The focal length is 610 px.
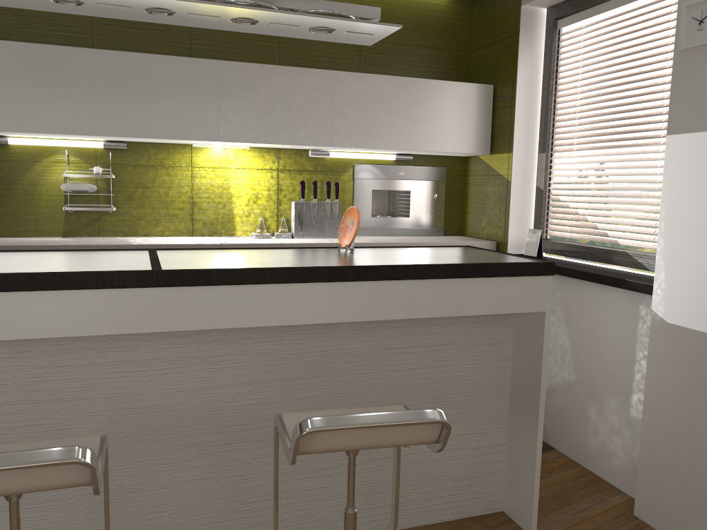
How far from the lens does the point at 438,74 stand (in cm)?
407

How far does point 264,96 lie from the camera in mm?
3384

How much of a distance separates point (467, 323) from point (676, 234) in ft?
2.96

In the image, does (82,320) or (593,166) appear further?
(593,166)

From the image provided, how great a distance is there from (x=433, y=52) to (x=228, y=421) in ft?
9.36

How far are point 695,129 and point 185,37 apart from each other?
2681 mm

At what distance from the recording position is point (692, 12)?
2348 mm

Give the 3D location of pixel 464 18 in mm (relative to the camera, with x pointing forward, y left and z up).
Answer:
(4084, -739, 1646)

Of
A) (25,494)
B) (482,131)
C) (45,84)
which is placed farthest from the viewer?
(482,131)

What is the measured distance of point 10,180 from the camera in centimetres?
332

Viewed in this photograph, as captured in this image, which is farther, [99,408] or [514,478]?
[514,478]

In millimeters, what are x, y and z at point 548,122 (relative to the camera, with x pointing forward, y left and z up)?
(3626, -1155, 844)

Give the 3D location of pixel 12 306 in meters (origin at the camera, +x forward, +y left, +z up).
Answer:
(1.77, 0.98, -0.12)

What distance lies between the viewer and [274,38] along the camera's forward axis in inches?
145

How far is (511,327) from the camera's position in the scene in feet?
8.51

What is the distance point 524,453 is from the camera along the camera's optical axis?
2545 millimetres

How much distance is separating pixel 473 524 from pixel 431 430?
1.26 m

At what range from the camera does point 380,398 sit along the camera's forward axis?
2429 mm

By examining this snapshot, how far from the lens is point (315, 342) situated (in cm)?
231

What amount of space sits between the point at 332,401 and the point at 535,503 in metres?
0.94

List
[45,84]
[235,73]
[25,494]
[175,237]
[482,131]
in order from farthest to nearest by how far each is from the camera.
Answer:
[482,131]
[175,237]
[235,73]
[45,84]
[25,494]

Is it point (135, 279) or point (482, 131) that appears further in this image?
point (482, 131)

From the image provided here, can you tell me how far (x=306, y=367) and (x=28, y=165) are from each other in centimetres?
211
